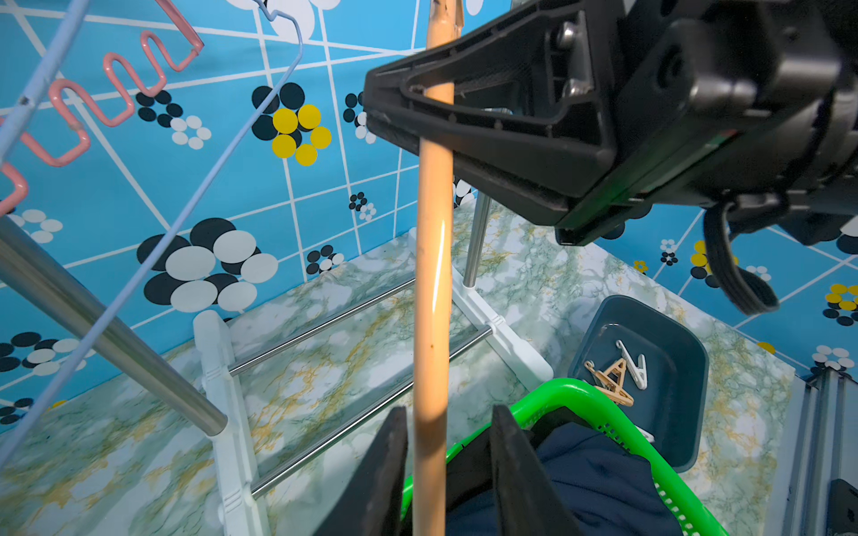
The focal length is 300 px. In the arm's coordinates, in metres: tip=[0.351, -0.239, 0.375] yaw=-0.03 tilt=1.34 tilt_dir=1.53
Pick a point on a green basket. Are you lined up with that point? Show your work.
Green basket: at (564, 391)
Where the gripper would land if lowered vertically: (443, 421)
Gap right in the picture ≈ 0.176 m
Gap up in the picture ≈ 0.145 m
Picture right, in the arm's axes = (cos(yaw), sin(yaw)) = (cos(-0.03), sin(-0.03)) = (1.000, -0.030)
Picture up, in the arm's axes = (-sin(yaw), cos(yaw)) = (0.030, 1.000)
Move = gap right * picture right + gap up * picture up = 0.176 * (1.000, -0.030) + 0.145 * (0.030, 1.000) = (0.180, 0.140) m
Target = tip + move = (0.351, -0.239) + (0.180, 0.140) = (0.531, -0.099) m
Distance to move = sqrt(0.180^2 + 0.140^2) = 0.228 m
Lined up (within 0.02 m)? 0.228 >= 0.02, so no
